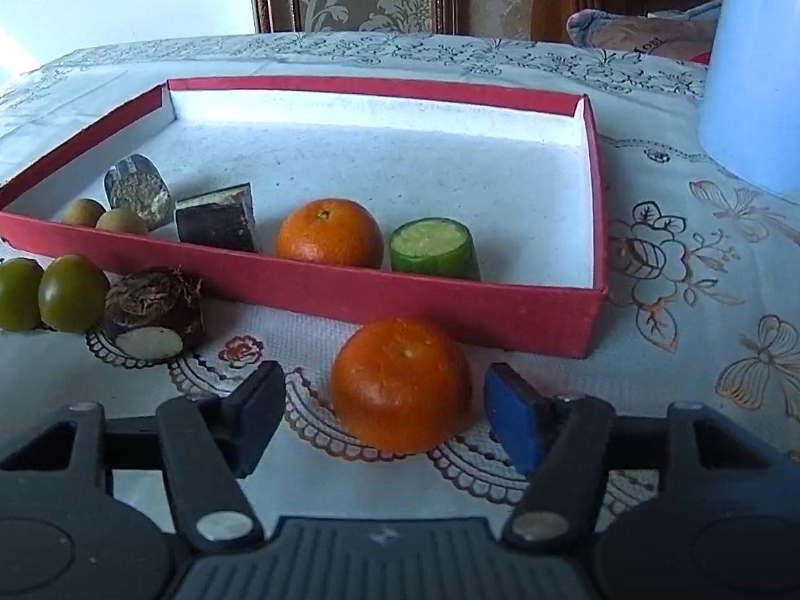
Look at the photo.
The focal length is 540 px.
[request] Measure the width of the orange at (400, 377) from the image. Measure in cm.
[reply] It measures about 4.2 centimetres.
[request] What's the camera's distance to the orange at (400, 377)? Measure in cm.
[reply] I'd estimate 14.8 centimetres.
